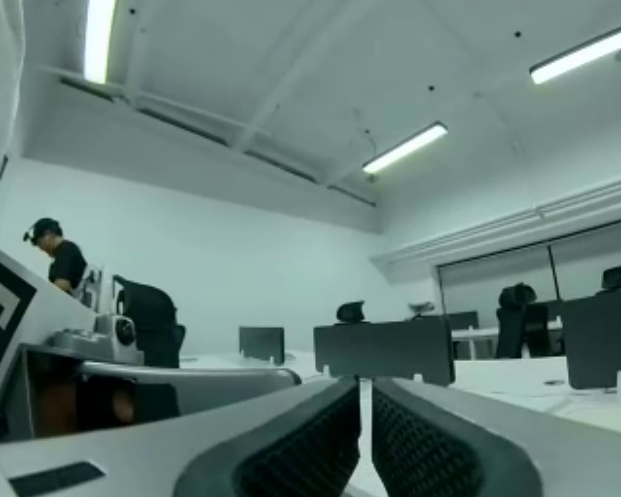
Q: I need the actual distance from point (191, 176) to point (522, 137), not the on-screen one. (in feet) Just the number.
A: 13.8
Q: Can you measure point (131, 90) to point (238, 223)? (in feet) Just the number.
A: 6.4
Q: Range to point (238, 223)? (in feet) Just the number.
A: 12.0
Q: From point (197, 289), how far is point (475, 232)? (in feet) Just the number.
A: 10.9
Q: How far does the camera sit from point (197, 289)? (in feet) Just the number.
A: 10.5
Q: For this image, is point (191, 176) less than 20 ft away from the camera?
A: yes
